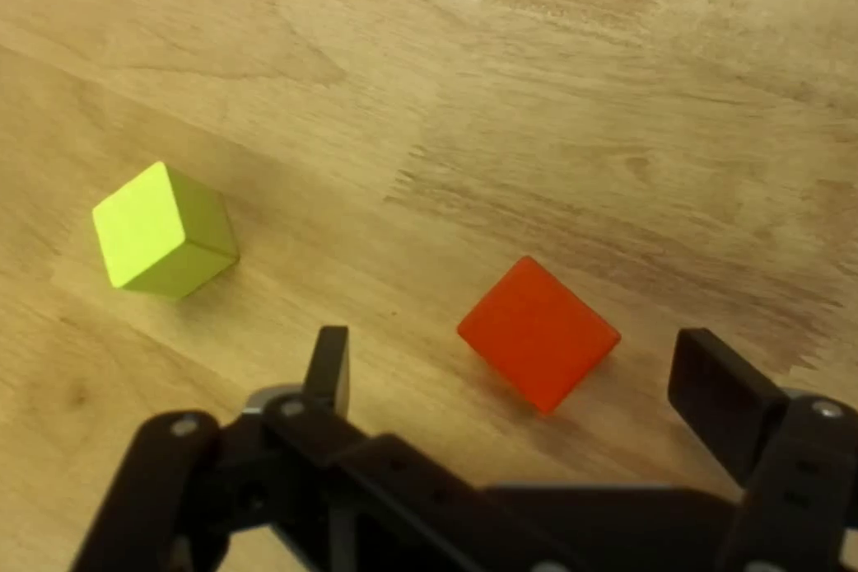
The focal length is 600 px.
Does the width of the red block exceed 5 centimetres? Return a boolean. False
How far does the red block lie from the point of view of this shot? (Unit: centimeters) About 15.6 centimetres
